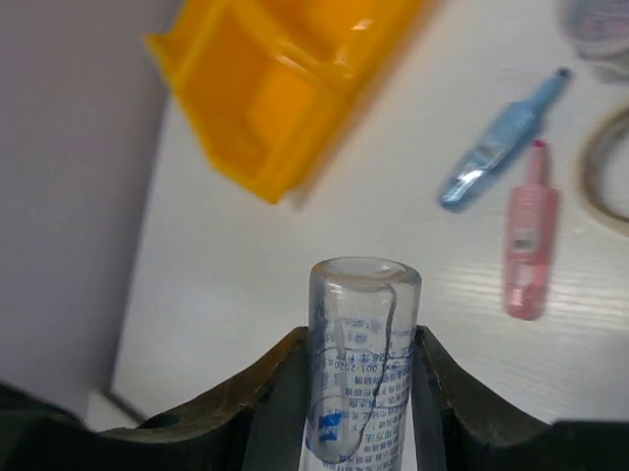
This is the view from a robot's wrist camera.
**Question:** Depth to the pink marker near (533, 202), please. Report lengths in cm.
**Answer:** 28.6 centimetres

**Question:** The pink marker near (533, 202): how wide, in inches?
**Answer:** 1.1 inches

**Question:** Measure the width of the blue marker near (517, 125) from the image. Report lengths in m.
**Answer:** 0.027 metres

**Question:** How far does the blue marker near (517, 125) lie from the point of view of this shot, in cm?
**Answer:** 29.9 centimetres

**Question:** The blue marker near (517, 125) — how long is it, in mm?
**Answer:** 118 millimetres

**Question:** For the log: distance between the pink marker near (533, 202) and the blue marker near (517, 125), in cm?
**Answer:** 5.4 centimetres

